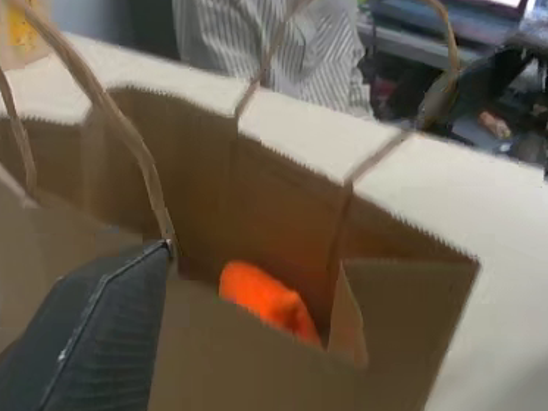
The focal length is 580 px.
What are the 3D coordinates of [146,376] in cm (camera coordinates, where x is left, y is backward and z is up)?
(1.9, -8.6, -2.5)

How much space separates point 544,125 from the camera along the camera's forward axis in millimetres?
279

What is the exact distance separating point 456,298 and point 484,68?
0.132m

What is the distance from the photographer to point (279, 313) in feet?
0.954

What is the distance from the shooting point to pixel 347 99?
3.174ft

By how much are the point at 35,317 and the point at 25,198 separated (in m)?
0.150

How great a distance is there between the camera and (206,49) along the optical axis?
0.927m

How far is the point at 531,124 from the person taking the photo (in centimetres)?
28.4

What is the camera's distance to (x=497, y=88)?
0.960 ft

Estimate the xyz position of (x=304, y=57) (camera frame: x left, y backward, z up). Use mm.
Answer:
(-52, -958, 245)

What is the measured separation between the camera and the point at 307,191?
29.5 cm

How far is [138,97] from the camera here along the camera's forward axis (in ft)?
1.066

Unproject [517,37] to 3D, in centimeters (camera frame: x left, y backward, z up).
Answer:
(-12.6, -29.1, 8.7)

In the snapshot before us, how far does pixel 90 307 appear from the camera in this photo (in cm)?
7.0
